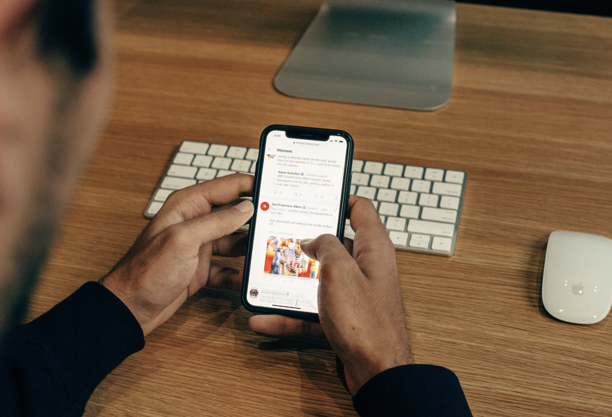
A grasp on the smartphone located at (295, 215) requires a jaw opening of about 7.1 centimeters.
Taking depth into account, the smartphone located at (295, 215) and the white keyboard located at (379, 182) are 10.4 centimeters apart.
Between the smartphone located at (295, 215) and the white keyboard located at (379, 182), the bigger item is the white keyboard.
